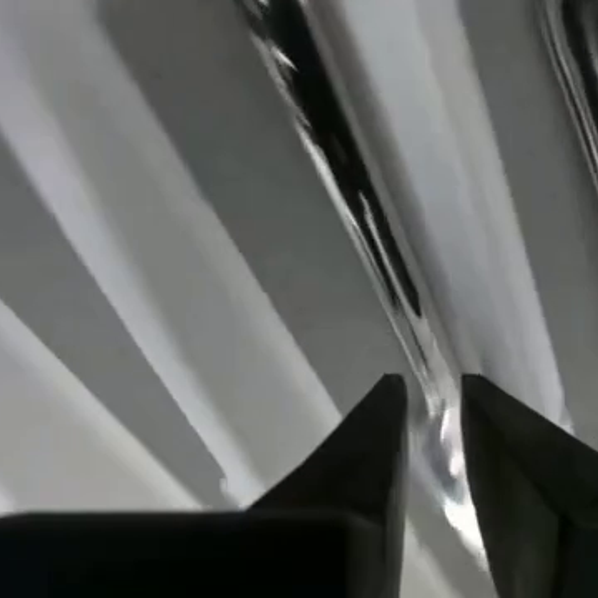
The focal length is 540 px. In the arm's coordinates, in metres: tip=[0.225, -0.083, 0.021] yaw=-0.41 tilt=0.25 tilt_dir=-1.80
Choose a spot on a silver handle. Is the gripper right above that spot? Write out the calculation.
Silver handle: at (357, 218)
Going straight down, the gripper lands at: (413, 320)
Offset right in the picture ≈ -0.013 m
Offset up in the picture ≈ 0.026 m
Picture right, in the arm's axes = (cos(yaw), sin(yaw)) = (cos(-0.41), sin(-0.41)) = (0.917, -0.399)
Picture up, in the arm's axes = (-sin(yaw), cos(yaw)) = (0.399, 0.917)
Move = offset right × picture right + offset up × picture up = -0.013 × (0.917, -0.399) + 0.026 × (0.399, 0.917) = (-0.002, 0.029) m
New position = tip + move = (0.225, -0.083) + (-0.002, 0.029) = (0.223, -0.054) m
Length of the move = √((-0.002)² + 0.029²) = 0.029 m
Lined up (within 0.02 m)? 0.029 ≥ 0.02, so no
